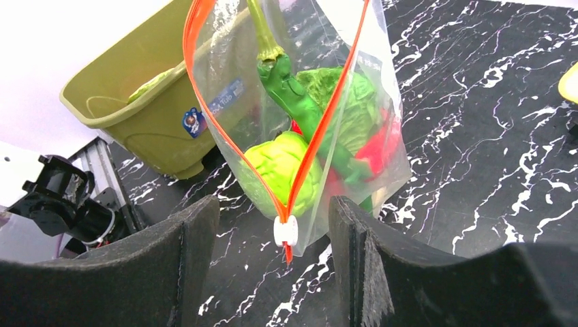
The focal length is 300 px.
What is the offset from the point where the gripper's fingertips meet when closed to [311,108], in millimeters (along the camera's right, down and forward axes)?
(24, -58, 61)

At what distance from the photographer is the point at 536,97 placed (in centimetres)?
36.8

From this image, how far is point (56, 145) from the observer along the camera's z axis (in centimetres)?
67.2

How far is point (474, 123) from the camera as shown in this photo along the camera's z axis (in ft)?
1.240

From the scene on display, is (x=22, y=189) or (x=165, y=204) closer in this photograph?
(x=22, y=189)

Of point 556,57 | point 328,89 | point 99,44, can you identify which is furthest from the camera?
point 99,44

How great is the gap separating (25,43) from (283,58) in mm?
632

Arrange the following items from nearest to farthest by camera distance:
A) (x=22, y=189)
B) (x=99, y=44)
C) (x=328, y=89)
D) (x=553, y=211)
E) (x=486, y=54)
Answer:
(x=328, y=89) < (x=553, y=211) < (x=22, y=189) < (x=486, y=54) < (x=99, y=44)

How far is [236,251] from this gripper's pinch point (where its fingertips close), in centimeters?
26.4

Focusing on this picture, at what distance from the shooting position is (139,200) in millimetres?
522

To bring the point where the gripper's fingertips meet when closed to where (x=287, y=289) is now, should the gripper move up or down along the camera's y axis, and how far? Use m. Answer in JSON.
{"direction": "down", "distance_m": 0.122}

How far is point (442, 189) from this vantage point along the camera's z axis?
13.42 inches

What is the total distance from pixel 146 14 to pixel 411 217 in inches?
26.30

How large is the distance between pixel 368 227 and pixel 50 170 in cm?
46.7

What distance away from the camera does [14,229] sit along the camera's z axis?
0.613 m

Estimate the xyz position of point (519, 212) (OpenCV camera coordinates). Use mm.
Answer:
(234, 47, 298)

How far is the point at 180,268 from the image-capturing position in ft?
0.327

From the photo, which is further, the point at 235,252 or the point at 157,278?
the point at 235,252

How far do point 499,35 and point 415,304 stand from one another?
548 mm

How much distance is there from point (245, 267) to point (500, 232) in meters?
0.283

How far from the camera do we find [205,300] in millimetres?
361

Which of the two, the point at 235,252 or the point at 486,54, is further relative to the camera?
the point at 486,54

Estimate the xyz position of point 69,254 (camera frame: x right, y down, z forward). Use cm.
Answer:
(-37.7, 15.1, 50.0)

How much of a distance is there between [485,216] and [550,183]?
2.93 inches

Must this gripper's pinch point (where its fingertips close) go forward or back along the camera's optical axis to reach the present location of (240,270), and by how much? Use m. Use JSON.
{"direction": "forward", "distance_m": 0.220}

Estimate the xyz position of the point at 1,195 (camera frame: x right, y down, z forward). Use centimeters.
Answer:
(-35.8, 3.6, 36.3)

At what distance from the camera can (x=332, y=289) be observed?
0.317 metres
